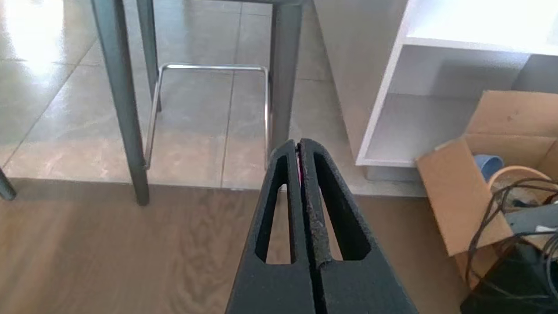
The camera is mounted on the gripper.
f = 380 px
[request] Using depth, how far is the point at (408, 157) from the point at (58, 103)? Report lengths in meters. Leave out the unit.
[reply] 1.141
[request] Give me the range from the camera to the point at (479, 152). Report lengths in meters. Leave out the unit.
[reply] 0.980
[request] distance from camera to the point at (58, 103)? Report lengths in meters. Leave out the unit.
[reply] 1.246
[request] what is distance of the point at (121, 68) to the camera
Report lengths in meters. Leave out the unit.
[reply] 0.721
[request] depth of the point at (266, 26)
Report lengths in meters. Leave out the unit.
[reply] 1.832
